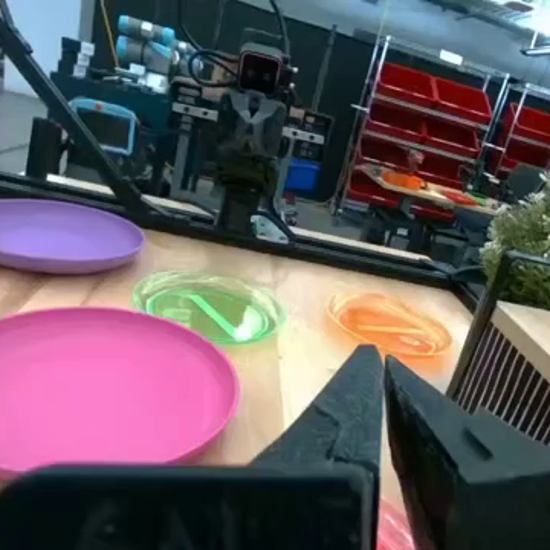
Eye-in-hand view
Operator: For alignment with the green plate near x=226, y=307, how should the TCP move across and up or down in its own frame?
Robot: Left by 11.9 cm / down by 16.5 cm.
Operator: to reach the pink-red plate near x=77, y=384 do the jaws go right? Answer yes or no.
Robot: No.
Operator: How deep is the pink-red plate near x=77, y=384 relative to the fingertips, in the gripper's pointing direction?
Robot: 20.4 cm.
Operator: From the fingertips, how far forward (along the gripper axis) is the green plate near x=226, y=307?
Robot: 39.4 cm.
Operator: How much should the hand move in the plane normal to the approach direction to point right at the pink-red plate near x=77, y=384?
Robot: Left by 18.8 cm / down by 13.9 cm.
